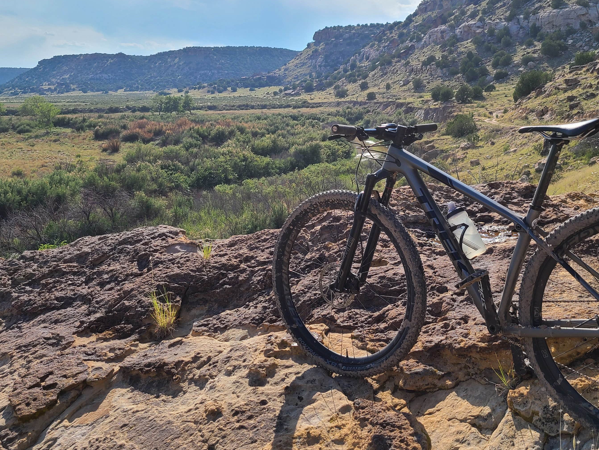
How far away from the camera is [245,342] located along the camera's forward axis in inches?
141

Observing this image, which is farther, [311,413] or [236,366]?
[236,366]

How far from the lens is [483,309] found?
2.51 meters

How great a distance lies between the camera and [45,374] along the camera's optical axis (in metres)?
3.63

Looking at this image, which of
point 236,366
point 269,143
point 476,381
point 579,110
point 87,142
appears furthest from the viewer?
point 87,142

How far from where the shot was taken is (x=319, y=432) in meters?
2.66

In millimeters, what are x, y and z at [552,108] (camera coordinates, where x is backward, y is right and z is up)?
(-23312, 13411, 6155)

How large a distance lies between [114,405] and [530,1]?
7468 centimetres

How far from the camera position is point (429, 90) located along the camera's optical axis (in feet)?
177

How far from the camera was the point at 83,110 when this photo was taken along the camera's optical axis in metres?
66.7

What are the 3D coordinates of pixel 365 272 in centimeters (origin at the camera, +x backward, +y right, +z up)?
(-321, 45, -31)

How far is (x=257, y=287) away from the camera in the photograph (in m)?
4.24

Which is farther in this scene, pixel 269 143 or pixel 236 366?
pixel 269 143

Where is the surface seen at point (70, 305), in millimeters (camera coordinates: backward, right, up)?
(-4695, -2064, -707)

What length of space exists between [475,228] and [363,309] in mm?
1168

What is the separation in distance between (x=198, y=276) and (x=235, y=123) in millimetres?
35793

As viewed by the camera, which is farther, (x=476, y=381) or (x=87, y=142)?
(x=87, y=142)

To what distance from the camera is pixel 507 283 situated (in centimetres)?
240

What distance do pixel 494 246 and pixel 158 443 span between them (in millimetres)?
2841

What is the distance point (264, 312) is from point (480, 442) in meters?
1.94

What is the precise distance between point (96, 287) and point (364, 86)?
72.4 meters

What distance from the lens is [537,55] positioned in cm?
4751

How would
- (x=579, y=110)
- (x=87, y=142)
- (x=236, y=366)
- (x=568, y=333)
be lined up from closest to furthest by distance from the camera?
(x=568, y=333) < (x=236, y=366) < (x=579, y=110) < (x=87, y=142)
